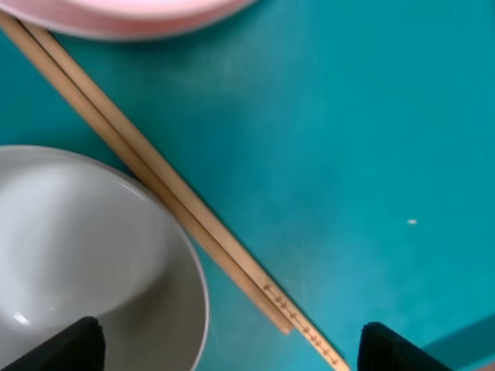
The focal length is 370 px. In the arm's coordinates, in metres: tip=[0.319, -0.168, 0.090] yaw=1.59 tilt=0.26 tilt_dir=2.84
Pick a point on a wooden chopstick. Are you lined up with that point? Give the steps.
Wooden chopstick: at (177, 194)
Going straight down, the gripper lands at: (216, 238)
Error right in the picture ≈ -0.018 m
Error up in the picture ≈ 0.021 m
Picture right, in the arm's axes = (cos(yaw), sin(yaw)) = (cos(1.59), sin(1.59)) = (-0.019, 1.000)
Picture up, in the arm's axes = (-sin(yaw), cos(yaw)) = (-1.000, -0.019)
Move = error right * picture right + error up * picture up = -0.018 * (-0.019, 1.000) + 0.021 * (-1.000, -0.019) = (-0.021, -0.018) m
Goal = tip + move = (0.319, -0.168) + (-0.021, -0.018) = (0.298, -0.186) m
Length of the move = sqrt((-0.021)^2 + (-0.018)^2) = 0.028 m
Lined up (within 0.02 m)? 0.028 >= 0.02, so no
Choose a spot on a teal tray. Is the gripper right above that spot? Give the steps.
Teal tray: at (364, 124)
Going straight down, the gripper lands at: (216, 238)
Error right in the picture ≈ 0.071 m
Error up in the picture ≈ 0.054 m
Picture right, in the arm's axes = (cos(yaw), sin(yaw)) = (cos(1.59), sin(1.59)) = (-0.019, 1.000)
Picture up, in the arm's axes = (-sin(yaw), cos(yaw)) = (-1.000, -0.019)
Move = error right * picture right + error up * picture up = 0.071 * (-0.019, 1.000) + 0.054 * (-1.000, -0.019) = (-0.055, 0.070) m
Goal = tip + move = (0.319, -0.168) + (-0.055, 0.070) = (0.264, -0.098) m
Length of the move = sqrt((-0.055)^2 + 0.070^2) = 0.089 m
Lined up (within 0.02 m)? 0.089 >= 0.02, so no
